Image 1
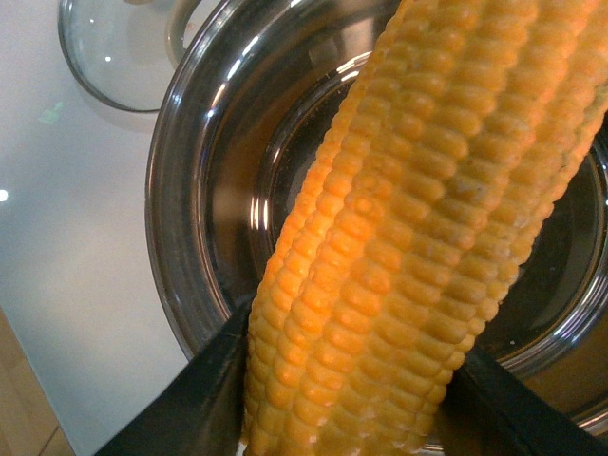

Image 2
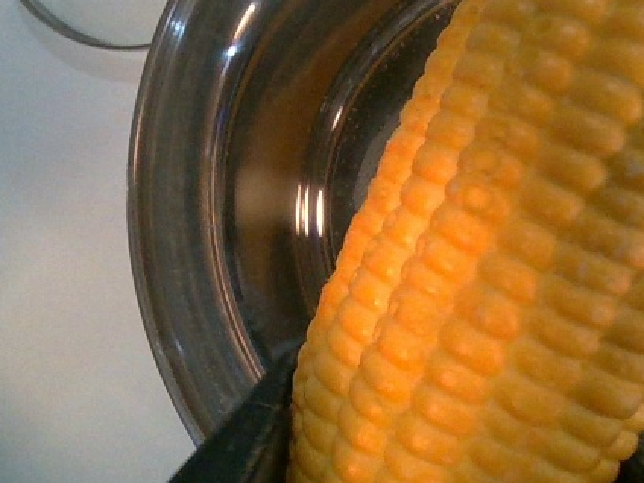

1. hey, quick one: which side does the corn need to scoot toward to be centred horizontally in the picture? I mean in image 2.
left
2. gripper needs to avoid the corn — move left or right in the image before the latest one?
left
